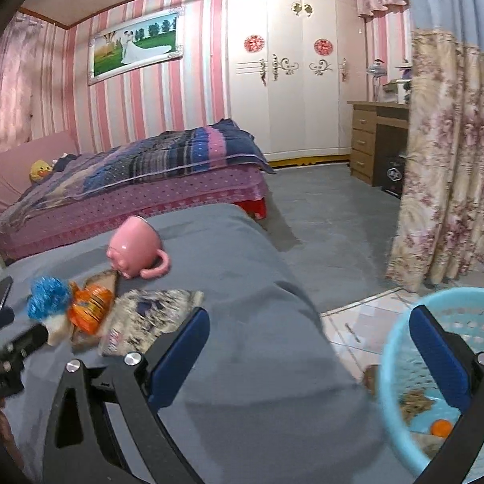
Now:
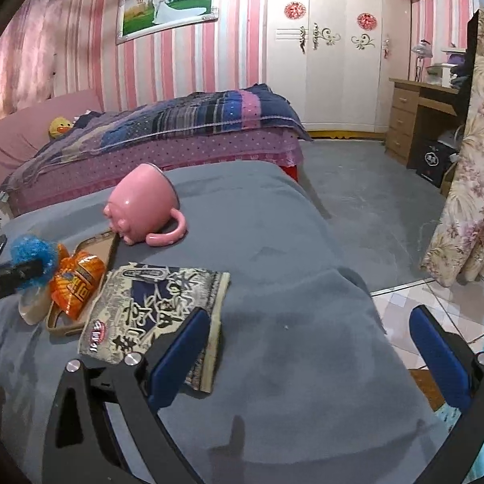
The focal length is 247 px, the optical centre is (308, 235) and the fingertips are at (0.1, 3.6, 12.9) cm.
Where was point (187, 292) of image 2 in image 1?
[175, 305]
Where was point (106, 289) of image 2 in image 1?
[117, 309]
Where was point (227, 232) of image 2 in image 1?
[200, 264]
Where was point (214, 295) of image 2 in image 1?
[193, 306]
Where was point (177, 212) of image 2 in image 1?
[161, 252]
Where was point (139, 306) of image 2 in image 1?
[142, 317]
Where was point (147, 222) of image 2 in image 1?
[140, 261]
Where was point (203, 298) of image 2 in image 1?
[186, 308]
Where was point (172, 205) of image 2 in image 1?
[157, 247]
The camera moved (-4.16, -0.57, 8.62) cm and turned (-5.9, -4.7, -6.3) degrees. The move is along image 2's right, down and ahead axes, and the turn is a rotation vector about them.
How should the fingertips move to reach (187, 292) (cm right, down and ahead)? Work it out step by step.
Same point in image 1: (175, 305)
Lens distortion: too large to triangulate
Depth by eye ≈ 15.6 cm
Right of the camera ≈ -8.5 cm
Down from the camera ≈ 4.0 cm
From the fingertips = (right, down, depth) − fingertips = (-8.5, 4.0, 15.6) − (0.1, 3.6, 12.9) = (-8.6, 0.4, 2.7) cm
Between the fingers? no
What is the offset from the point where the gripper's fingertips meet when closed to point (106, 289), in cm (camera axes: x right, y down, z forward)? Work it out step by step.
Same point in image 1: (117, 309)
Lens distortion: too large to triangulate
Depth by eye ≈ 14.9 cm
Right of the camera ≈ -16.6 cm
Down from the camera ≈ 4.4 cm
From the fingertips = (right, down, depth) − fingertips = (-16.6, 4.4, 14.9) − (0.1, 3.6, 12.9) = (-16.7, 0.8, 2.0) cm
Between the fingers? no
